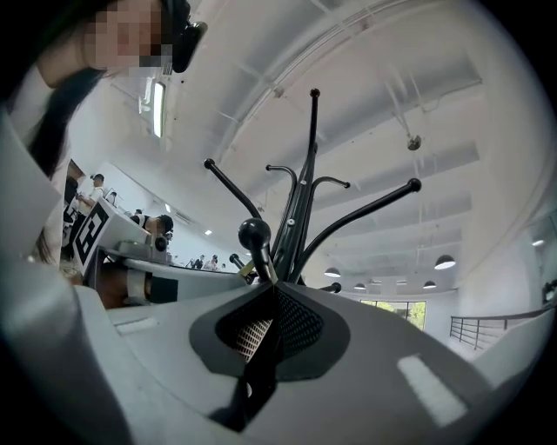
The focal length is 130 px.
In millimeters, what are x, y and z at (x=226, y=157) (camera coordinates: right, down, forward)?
(-1149, -1390, 2698)

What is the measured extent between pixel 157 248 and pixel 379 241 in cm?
473.1

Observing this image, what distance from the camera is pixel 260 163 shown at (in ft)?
9.035

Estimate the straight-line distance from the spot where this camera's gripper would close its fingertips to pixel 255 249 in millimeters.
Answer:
33

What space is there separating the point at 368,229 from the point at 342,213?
39.40 inches

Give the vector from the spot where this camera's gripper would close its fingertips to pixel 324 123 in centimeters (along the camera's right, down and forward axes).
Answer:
(74.5, -157.7, 165.5)

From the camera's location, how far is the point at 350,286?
5.031 m

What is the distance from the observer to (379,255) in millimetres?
3866

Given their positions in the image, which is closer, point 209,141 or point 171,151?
point 209,141

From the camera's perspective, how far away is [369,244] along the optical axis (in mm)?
3724

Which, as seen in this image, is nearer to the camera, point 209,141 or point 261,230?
point 261,230

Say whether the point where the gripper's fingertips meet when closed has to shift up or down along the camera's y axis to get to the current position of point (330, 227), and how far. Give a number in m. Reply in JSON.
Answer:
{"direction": "up", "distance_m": 0.041}

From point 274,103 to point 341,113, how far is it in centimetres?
101.8

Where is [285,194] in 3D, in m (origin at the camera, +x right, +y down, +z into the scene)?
(0.208, -0.649, 3.343)

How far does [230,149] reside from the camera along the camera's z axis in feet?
7.985

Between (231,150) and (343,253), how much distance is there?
15.800 ft

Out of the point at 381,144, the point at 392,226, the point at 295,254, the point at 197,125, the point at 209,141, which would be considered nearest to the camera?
the point at 295,254

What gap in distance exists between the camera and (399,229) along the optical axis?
9.433ft

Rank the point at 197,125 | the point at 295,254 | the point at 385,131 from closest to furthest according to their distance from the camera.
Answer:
the point at 295,254 → the point at 385,131 → the point at 197,125

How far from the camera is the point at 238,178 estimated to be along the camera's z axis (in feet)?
10.690

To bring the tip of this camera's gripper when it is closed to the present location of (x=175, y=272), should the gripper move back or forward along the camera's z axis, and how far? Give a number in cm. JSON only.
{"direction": "back", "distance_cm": 3.3}

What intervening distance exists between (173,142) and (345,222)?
3932mm

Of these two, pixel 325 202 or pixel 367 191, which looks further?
pixel 325 202

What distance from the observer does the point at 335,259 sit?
5027 mm

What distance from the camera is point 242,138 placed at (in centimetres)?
226.4

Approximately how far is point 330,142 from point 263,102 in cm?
125.0

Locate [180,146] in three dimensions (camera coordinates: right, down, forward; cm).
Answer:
(-234.2, -176.2, 250.4)
